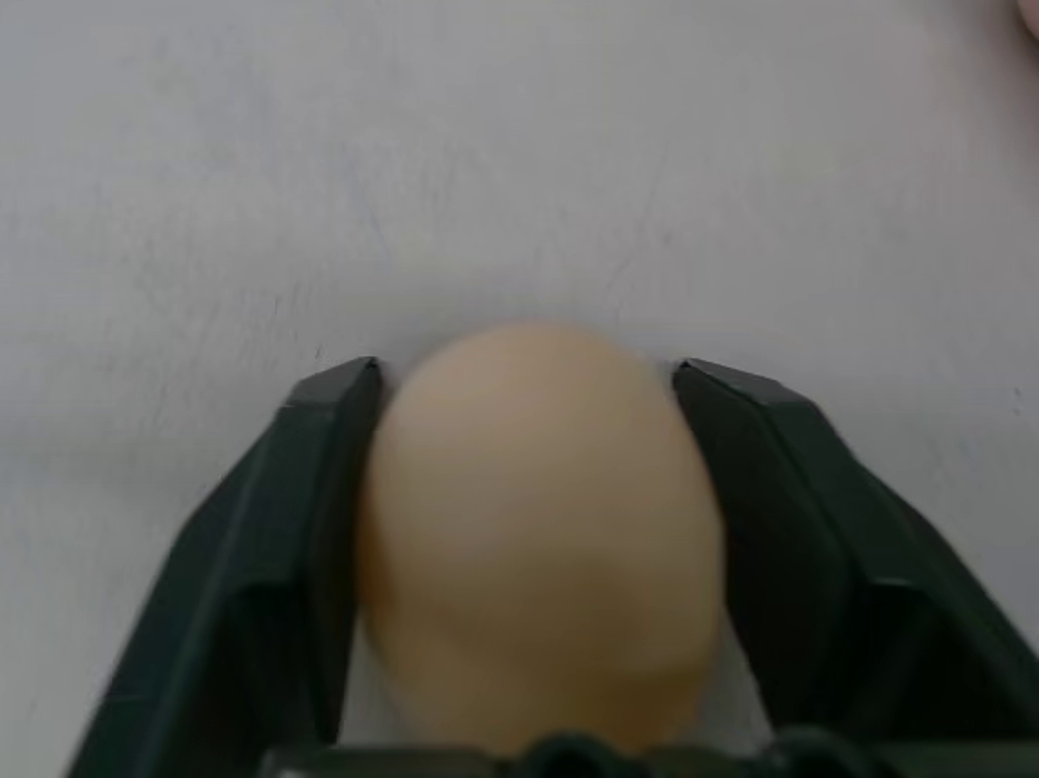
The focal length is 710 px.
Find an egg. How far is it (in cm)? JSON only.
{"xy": [542, 565], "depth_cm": 6.8}
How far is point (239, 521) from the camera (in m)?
0.062
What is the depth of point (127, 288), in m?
0.115
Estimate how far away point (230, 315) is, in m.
0.113
